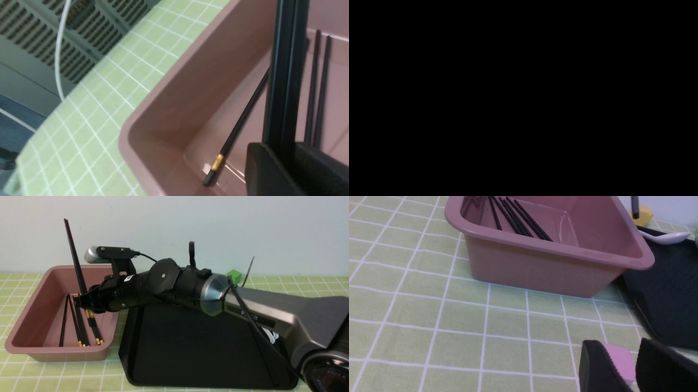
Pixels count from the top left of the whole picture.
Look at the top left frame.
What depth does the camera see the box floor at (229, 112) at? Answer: Approximately 287 mm
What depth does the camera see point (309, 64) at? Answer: Approximately 263 mm
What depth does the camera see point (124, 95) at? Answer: Approximately 405 mm
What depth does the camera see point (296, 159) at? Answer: Approximately 112 mm
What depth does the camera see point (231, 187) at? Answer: Approximately 247 mm
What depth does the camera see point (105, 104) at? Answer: Approximately 422 mm
